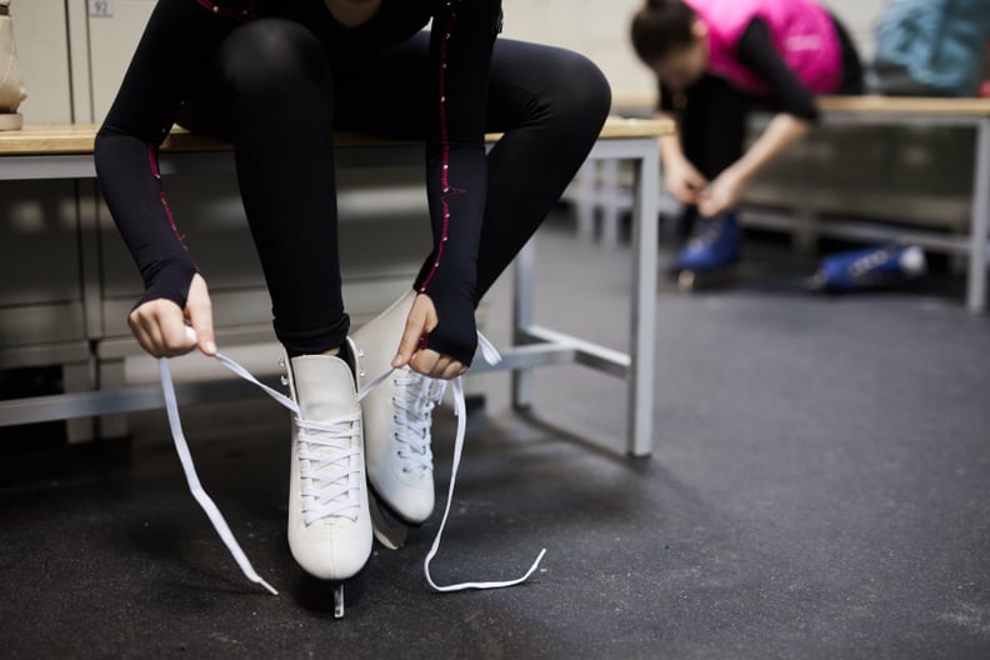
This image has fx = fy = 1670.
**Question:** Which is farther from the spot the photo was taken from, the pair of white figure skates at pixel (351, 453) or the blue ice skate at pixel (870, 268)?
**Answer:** the blue ice skate

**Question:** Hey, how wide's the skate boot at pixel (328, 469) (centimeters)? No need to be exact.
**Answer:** 8 centimeters

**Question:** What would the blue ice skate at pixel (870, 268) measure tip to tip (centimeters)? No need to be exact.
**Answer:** 26 centimeters

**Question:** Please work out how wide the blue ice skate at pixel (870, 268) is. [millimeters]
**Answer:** 94 millimeters

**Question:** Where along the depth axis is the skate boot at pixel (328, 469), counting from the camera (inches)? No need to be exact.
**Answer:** 72 inches

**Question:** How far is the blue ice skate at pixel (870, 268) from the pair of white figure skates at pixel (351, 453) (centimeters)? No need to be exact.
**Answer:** 228 centimeters

